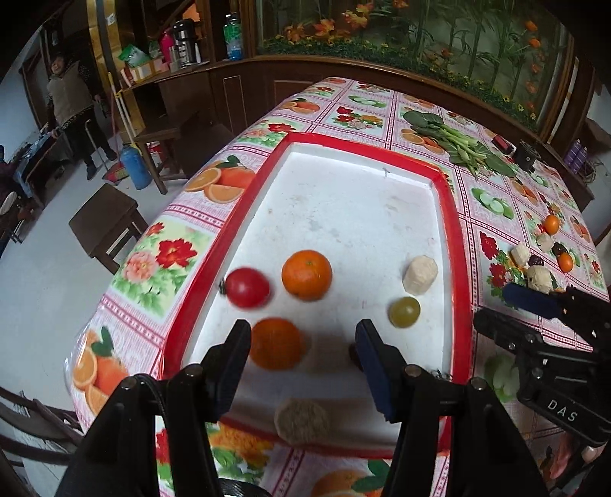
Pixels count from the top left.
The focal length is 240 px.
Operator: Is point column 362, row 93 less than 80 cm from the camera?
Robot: yes
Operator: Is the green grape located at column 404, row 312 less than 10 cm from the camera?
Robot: no
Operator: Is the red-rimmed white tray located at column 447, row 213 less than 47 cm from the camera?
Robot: yes
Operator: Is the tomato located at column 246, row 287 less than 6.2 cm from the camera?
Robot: no
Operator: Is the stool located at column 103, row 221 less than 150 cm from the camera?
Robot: yes
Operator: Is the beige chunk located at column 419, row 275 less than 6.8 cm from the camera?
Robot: no
